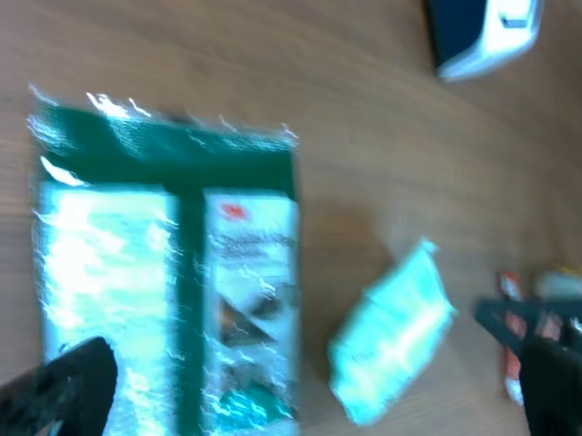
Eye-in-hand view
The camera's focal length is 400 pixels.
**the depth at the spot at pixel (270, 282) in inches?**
9.2

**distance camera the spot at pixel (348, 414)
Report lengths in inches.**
11.2

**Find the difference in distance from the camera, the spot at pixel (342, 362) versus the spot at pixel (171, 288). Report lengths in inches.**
2.2

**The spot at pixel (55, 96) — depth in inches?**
7.4

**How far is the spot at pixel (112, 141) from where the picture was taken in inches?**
7.8

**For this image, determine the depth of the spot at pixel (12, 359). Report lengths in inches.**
7.0

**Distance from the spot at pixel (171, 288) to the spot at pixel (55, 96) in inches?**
4.1

